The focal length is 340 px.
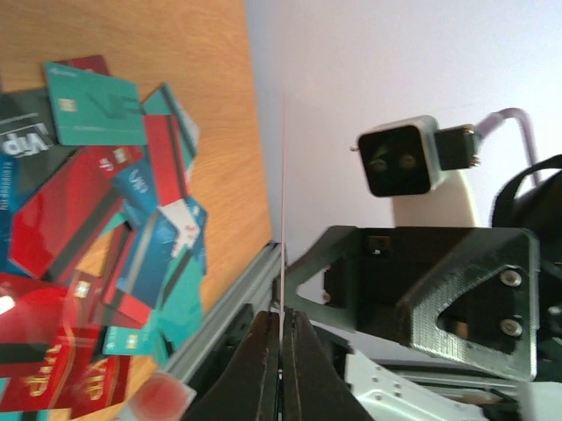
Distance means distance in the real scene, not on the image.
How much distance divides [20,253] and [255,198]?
39.2cm

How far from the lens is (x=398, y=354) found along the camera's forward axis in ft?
2.140

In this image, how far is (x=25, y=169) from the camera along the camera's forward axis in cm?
20.3

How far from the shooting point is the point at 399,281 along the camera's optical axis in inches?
8.04

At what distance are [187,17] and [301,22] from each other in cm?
25.1

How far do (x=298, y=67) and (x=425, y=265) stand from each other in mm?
489

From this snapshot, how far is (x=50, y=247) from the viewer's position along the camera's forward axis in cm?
21.7

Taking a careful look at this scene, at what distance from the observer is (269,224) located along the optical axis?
25.11 inches

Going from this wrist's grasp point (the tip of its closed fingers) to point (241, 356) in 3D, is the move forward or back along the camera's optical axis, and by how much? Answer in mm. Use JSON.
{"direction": "back", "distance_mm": 28}

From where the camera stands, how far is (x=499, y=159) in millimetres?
529

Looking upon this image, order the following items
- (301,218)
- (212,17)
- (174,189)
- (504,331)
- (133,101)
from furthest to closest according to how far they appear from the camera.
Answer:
(301,218)
(212,17)
(174,189)
(133,101)
(504,331)

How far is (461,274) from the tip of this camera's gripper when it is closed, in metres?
0.080

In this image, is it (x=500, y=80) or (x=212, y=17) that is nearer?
(x=212, y=17)

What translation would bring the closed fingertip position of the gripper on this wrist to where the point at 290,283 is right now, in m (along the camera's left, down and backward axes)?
(-0.005, 0.004, -0.077)

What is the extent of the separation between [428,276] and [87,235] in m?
0.225

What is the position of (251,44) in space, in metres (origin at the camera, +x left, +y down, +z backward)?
(0.047, -0.287, -0.598)

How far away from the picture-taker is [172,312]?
33.8 cm

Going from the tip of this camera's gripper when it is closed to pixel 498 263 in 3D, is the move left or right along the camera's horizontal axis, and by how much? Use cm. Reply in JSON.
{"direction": "right", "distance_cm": 9.1}

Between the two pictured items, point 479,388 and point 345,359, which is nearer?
point 345,359

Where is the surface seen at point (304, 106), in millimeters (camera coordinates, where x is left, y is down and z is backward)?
(-46, -180, -609)

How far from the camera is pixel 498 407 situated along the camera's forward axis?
0.419 m

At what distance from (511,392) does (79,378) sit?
0.584 meters

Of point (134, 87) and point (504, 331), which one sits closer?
point (504, 331)

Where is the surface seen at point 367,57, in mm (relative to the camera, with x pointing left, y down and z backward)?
(-147, -248, -564)

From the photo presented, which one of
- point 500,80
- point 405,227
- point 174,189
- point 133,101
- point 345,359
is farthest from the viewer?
point 500,80

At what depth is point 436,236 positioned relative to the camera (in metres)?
0.185

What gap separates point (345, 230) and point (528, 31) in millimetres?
512
